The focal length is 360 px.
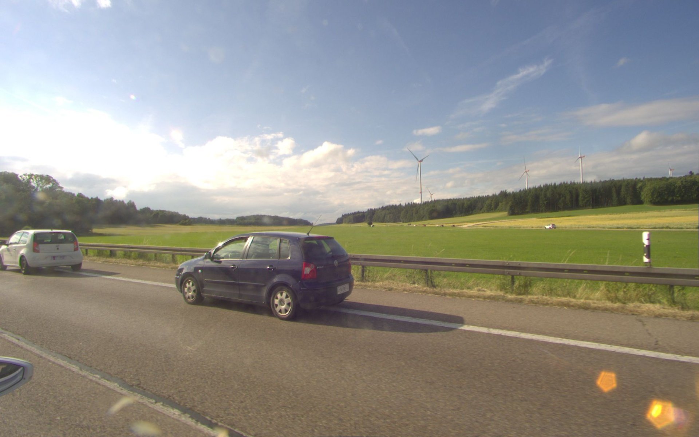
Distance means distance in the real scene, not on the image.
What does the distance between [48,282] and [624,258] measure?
41888mm

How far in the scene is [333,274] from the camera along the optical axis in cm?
601

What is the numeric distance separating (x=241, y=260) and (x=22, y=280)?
840 cm

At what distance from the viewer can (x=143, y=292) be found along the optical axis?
8441 mm

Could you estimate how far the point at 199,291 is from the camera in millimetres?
7018

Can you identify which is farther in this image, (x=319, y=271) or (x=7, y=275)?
(x=7, y=275)

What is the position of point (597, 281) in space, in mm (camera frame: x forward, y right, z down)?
(7041, 4870, 1066)

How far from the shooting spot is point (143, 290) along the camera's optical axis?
28.8 feet

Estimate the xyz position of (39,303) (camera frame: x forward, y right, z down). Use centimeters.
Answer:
(703, -610, 149)

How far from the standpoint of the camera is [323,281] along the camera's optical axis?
580 cm

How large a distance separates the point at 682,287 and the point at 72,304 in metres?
11.5

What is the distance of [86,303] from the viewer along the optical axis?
7239 millimetres

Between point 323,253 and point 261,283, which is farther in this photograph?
point 323,253

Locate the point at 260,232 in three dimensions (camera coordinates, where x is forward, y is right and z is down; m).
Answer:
(6.53, -1.63, 0.12)

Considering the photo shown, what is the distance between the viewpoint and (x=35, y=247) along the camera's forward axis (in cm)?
1190

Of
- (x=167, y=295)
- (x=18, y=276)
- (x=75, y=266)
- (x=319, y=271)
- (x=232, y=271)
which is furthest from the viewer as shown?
(x=75, y=266)

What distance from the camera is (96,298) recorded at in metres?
7.63

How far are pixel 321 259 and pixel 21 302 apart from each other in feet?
21.1

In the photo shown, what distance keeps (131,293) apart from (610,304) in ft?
33.3

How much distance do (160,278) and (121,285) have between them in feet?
4.63

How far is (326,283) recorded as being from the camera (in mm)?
5833

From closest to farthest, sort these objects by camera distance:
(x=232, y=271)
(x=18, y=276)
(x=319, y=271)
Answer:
1. (x=319, y=271)
2. (x=232, y=271)
3. (x=18, y=276)
